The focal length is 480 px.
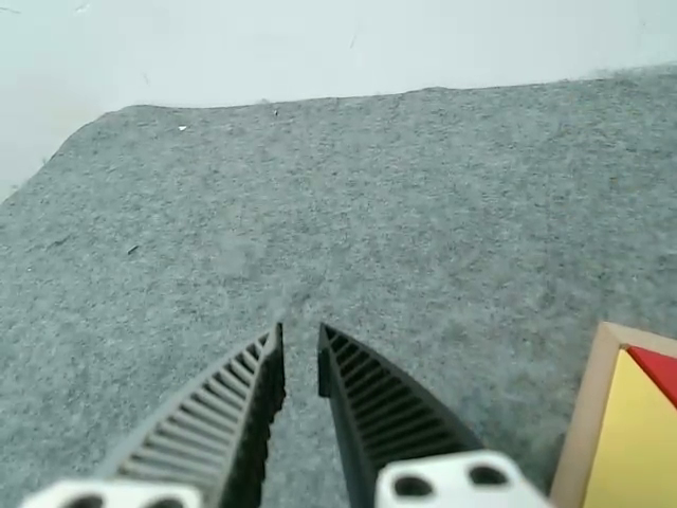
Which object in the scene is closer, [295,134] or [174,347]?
[174,347]

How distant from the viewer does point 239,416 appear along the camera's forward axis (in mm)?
91

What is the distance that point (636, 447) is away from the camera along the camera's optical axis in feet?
0.534

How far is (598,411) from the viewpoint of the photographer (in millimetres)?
175

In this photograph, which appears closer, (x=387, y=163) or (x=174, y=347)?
(x=174, y=347)

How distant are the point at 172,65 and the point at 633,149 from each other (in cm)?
41.4

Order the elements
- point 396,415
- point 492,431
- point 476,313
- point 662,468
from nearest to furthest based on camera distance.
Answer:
point 396,415, point 662,468, point 492,431, point 476,313

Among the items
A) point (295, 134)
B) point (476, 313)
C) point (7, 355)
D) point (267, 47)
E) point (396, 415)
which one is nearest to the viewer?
point (396, 415)

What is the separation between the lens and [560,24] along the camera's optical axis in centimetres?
36.2

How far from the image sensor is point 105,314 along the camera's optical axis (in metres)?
0.275

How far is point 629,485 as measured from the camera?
156mm

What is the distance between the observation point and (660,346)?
186mm

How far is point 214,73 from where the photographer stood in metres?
0.473

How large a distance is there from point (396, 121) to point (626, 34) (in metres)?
0.180

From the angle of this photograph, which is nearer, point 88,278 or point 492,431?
point 492,431

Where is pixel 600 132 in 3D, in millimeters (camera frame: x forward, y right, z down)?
(283, 155, -74)

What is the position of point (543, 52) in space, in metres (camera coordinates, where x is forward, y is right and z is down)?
(0.373, 0.160, -0.160)

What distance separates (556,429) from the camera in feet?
0.595

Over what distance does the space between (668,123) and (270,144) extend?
0.834 ft

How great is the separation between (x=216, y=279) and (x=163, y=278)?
1.41 inches

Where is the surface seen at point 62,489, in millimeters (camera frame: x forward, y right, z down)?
(70, -41, 34)

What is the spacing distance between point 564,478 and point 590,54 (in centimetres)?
32.5

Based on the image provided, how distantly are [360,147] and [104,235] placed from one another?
185 mm
